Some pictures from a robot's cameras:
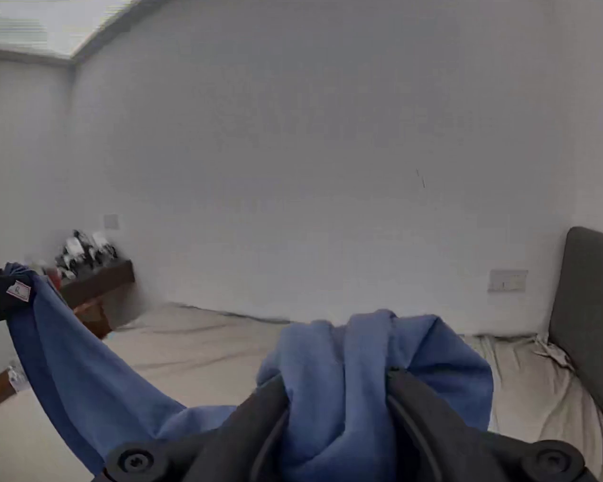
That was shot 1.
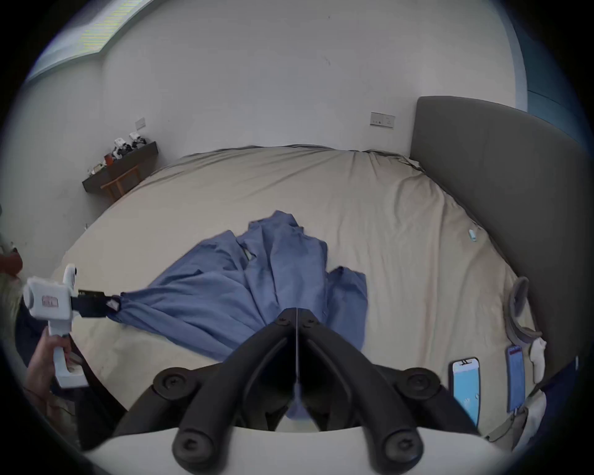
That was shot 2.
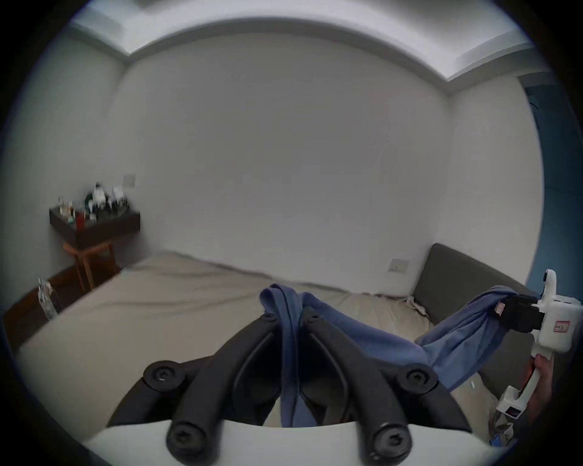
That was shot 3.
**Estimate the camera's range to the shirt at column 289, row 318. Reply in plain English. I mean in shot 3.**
Looking through the camera, the shirt at column 289, row 318 is about 3.8 in away.

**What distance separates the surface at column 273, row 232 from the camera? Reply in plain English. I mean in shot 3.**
Looking through the camera, the surface at column 273, row 232 is about 41.0 in away.

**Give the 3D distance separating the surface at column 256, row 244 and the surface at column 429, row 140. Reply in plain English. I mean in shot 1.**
The 3D distance between the surface at column 256, row 244 and the surface at column 429, row 140 comes to 32.6 in.

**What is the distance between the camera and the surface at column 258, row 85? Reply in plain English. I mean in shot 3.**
The z-distance from the camera to the surface at column 258, row 85 is 32.2 in.

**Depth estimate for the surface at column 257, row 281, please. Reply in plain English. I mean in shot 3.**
From the lens, the surface at column 257, row 281 is about 40.2 in away.

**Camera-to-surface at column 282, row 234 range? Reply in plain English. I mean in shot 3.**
As far as I can tell, the surface at column 282, row 234 is 41.1 in from the camera.

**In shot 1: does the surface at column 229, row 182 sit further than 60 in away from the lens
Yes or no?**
no

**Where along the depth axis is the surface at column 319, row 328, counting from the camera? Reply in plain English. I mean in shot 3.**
From where the picture was taken, the surface at column 319, row 328 is about 3.2 in away.

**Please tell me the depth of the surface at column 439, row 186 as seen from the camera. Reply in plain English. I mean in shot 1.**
The depth of the surface at column 439, row 186 is 35.1 in.

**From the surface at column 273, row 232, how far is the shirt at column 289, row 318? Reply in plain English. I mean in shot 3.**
The straight-line distance between the surface at column 273, row 232 and the shirt at column 289, row 318 is 37.5 in.

